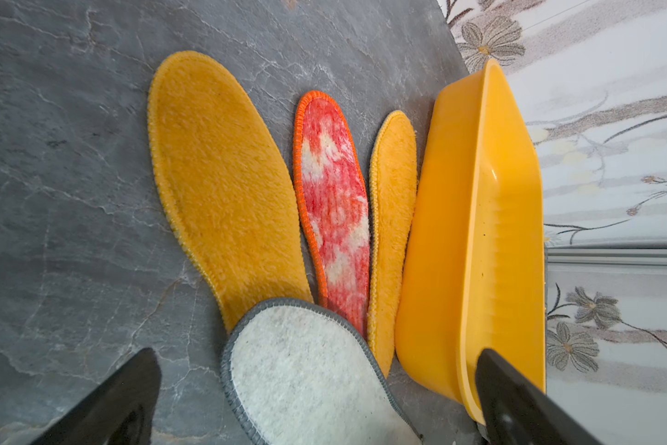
Sideways, where's the yellow-orange storage box at pixel <468, 230> compared to the fingertips? Round it.
right by 5 in
i need the depth for the yellow-orange storage box at pixel <468, 230>
Round it.
approx. 10 in
